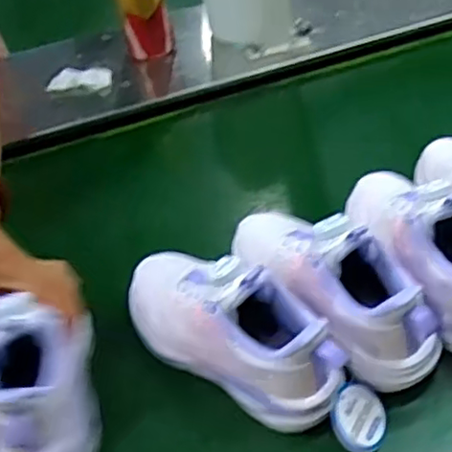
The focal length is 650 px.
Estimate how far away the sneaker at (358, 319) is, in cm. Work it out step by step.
Edge pixels: (258, 212), (423, 379)
Physical span across the view ≈ 19.8 cm
Span in the image = √((423 − 258)² + (379 − 212)²) = 235 px
Distance = focal length × physical span / span in the image = 650 × 19.8 / 235 = 54.8 cm
